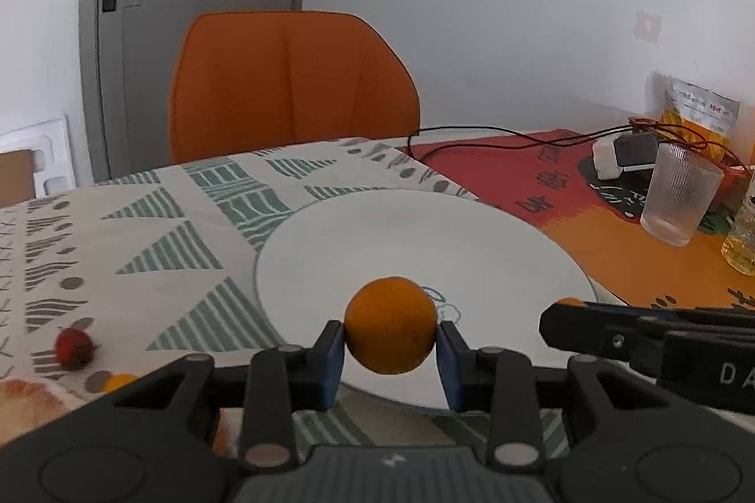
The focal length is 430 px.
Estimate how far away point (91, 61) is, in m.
1.097
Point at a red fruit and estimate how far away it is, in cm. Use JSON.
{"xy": [72, 344], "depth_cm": 17.2}
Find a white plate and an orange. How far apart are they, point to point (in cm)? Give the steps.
White plate: pixel (490, 272), depth ≈ 29.4 cm
Orange: pixel (389, 319), depth ≈ 14.4 cm
Offset in the image plane ≈ 6.9 cm
Depth offset = 29.4 - 14.4 = 15.0 cm
Total distance = √(offset in the image plane² + depth offset²) = √(6.9² + 15.0²) = 16.5 cm
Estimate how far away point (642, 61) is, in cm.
64.4
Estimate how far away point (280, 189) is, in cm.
37.4
